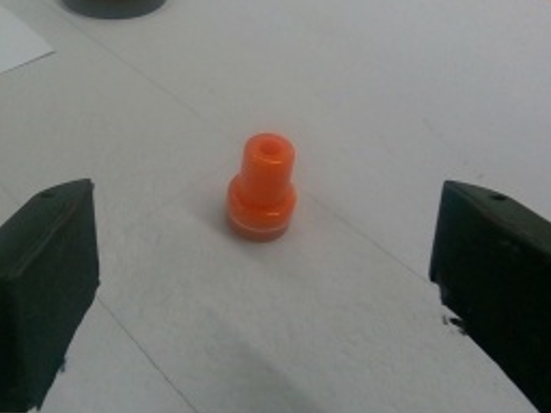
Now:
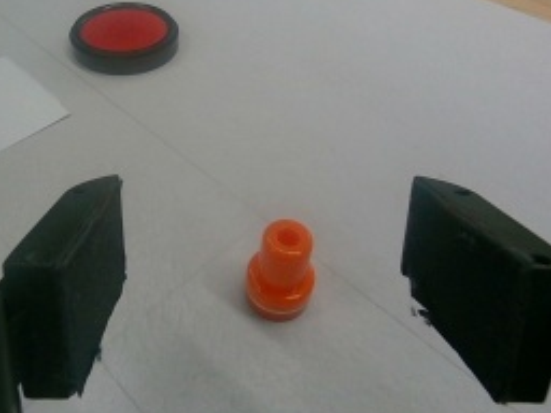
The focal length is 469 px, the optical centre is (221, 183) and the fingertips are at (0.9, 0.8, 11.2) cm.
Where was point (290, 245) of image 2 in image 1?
[272, 155]
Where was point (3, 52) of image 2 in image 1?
out of view
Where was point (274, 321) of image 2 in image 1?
[254, 241]
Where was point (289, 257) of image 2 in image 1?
[271, 166]
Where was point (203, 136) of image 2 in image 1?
[189, 76]
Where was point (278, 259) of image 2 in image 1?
[260, 170]
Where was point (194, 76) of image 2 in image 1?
[184, 23]
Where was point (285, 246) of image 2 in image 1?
[267, 155]
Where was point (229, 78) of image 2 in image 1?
[218, 26]
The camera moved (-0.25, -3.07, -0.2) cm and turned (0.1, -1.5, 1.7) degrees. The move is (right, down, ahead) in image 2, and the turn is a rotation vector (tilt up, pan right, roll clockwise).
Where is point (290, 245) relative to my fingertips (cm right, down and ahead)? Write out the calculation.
Same point in image 1: (272, 155)
Lens distortion: small
With the camera's turn undone = (272, 155) rotated by (-0.1, 1.5, -1.7) degrees = (284, 154)
Shift in y = 154 - 245 = -91 px
Pixels from centre = 154 - 183 = -29 px
Depth = (focal length * move down - pixels from centre * move ahead) / shift = (469 * (-3.07) - (-29) * (-0.2)) / (-91) = (-1439.83 - 5.8) / (-91) = -1445.63 / (-91) = 15.9 cm
Right of the camera = (x - centre x) * depth / focal length = (290 - 221) * 15.9 / 469 = 2.3 cm
Down from the camera = (y - centre y) * depth / focal length = (245 - 183) * 15.9 / 469 = 2.1 cm
Offset = (right, down, depth) - fingertips = (2.3, 2.1, 15.9) - (0.9, 0.8, 11.2) = (1.4, 1.3, 4.7) cm
Between the fingers? no
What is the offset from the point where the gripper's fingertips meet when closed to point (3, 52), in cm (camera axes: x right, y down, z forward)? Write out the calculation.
Same point in image 1: out of view, so can't triangulate
Depth ~ 30.0 cm
Right of the camera ~ -14.1 cm
Down from the camera ~ -8.5 cm
Offset = (right, down, depth) - fingertips = (-14.1, -8.5, 30.0) - (0.9, 0.8, 11.2) = (-15.0, -9.3, 18.8) cm
Between the fingers? no
